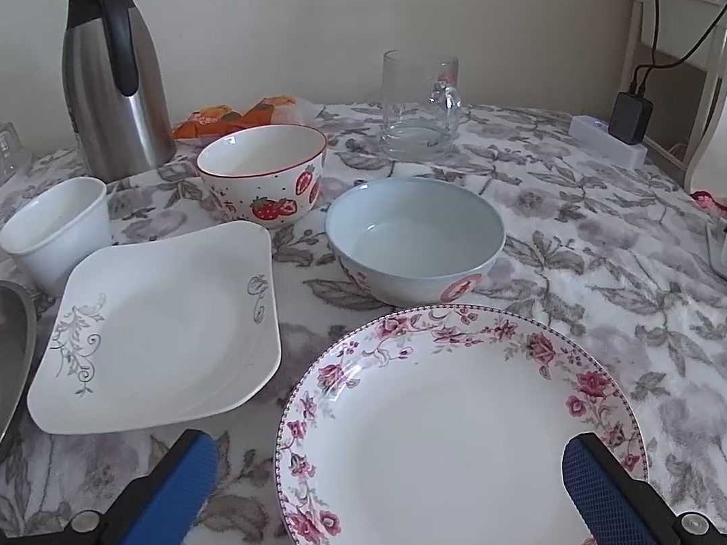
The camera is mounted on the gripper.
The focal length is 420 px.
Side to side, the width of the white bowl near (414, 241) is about 11cm.
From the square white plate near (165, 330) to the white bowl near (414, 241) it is 18cm.
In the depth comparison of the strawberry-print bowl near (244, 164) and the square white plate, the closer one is the square white plate.
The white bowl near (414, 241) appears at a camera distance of 29cm.
